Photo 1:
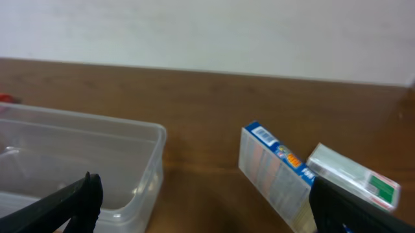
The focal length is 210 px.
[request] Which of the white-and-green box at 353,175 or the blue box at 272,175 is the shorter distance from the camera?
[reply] the blue box
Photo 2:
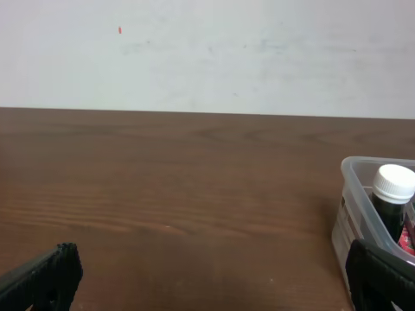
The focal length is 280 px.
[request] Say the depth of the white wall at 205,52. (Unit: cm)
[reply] 54.9 centimeters
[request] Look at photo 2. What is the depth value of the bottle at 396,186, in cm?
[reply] 21.8 centimeters
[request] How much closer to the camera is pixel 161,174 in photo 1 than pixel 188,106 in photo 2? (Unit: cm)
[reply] 29.2 centimeters
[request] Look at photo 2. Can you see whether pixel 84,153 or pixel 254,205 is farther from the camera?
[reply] pixel 84,153
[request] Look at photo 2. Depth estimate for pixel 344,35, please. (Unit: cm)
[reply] 51.9 centimeters
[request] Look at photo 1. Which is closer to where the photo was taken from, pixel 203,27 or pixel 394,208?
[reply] pixel 394,208
